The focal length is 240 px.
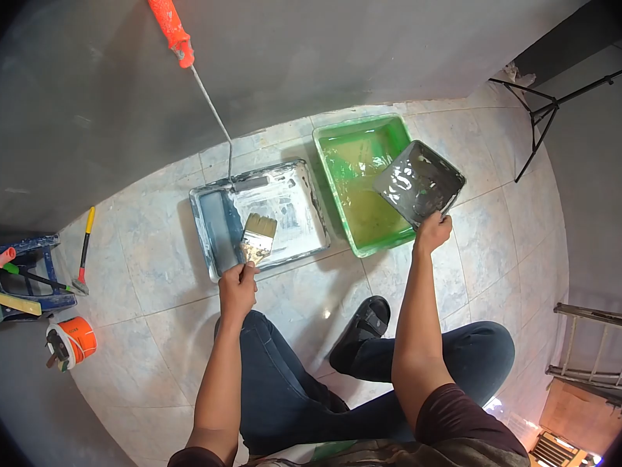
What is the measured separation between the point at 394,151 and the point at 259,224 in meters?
0.501

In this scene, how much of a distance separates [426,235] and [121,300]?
3.284 feet

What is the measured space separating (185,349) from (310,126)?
86.9 cm

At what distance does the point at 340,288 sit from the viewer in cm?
72.9

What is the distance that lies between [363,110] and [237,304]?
28.99 inches

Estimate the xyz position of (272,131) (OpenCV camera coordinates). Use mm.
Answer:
(-125, -333, 723)

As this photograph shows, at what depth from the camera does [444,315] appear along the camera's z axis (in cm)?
76.5

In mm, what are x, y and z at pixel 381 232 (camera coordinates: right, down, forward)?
(220, -3, 724)

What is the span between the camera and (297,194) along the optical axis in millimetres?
694

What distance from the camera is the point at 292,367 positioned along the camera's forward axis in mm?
557

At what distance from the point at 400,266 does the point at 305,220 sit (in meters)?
0.353

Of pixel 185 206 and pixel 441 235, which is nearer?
pixel 441 235

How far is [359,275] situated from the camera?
73.9 centimetres

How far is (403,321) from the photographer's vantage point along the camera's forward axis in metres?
0.427

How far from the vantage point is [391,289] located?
0.747m

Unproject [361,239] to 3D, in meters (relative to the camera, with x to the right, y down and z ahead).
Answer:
(0.156, 0.020, 0.726)

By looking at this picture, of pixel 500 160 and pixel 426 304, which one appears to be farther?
pixel 500 160

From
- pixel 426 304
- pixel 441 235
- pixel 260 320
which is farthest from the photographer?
pixel 260 320

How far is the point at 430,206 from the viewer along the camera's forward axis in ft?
1.955

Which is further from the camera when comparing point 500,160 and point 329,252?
point 500,160

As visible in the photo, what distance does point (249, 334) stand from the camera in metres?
0.547

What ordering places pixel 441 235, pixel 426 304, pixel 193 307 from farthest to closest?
1. pixel 193 307
2. pixel 441 235
3. pixel 426 304

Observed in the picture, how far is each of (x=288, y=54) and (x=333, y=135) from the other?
0.954 feet
